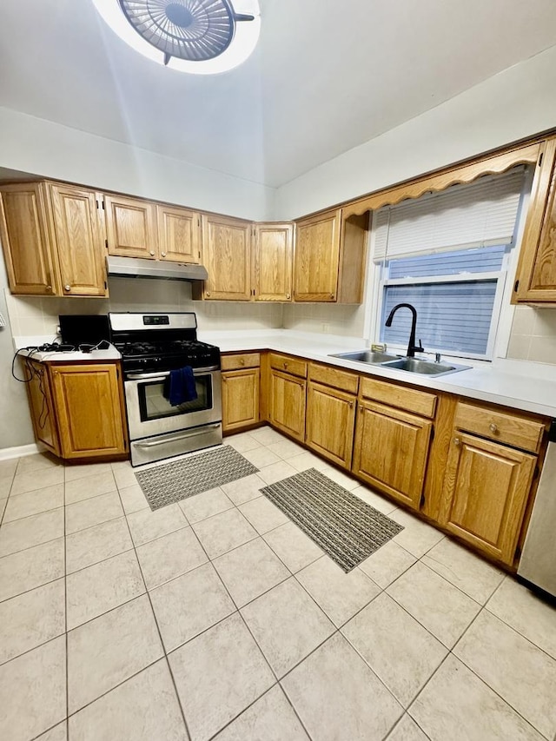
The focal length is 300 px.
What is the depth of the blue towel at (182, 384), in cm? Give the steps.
Endpoints: (180, 368), (180, 406)
Real span ≈ 30.8 cm
Span in pixels = 406 − 368 = 38 px
Distance = focal length × real span ÷ span in pixels = 300 × 30.8 ÷ 38 = 243.2 cm
